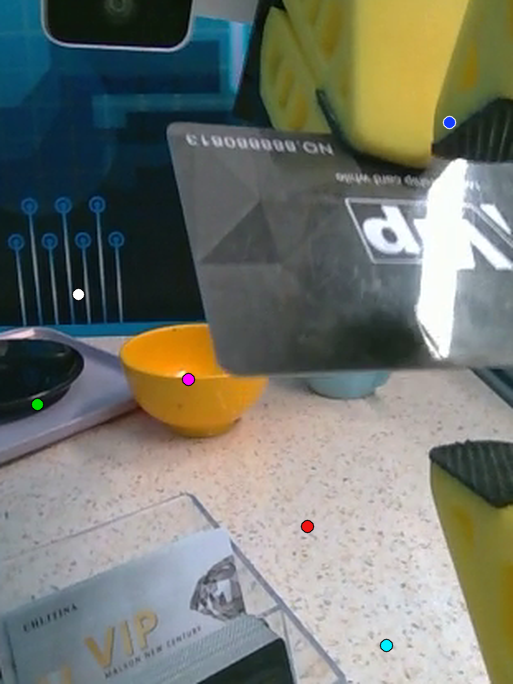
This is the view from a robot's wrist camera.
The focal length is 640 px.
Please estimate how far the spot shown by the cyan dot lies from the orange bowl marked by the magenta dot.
approximately 7.7 inches
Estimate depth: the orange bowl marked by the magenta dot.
approximately 16.4 inches
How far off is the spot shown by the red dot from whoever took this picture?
approximately 14.4 inches
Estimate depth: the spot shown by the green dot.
approximately 19.0 inches
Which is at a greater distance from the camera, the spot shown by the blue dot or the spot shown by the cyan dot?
the spot shown by the cyan dot
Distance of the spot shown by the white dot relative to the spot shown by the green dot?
approximately 10.6 inches
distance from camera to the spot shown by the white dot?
approximately 28.6 inches
